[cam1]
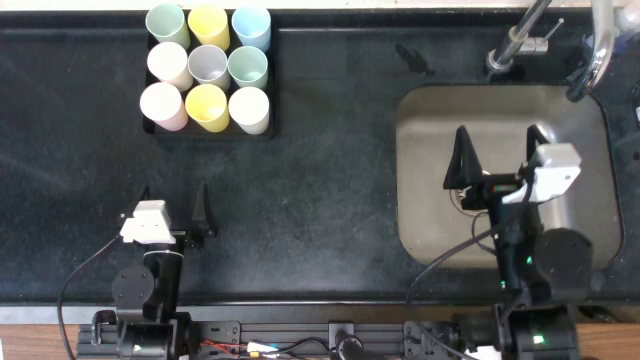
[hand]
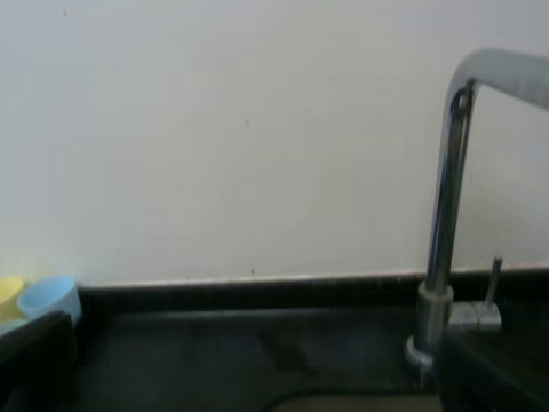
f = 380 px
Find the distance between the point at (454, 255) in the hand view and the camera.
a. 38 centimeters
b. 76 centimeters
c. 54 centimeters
c
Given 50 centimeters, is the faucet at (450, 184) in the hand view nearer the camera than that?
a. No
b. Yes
b
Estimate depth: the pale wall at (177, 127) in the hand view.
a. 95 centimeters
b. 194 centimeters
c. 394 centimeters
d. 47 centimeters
d
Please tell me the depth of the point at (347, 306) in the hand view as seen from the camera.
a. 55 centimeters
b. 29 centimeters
a
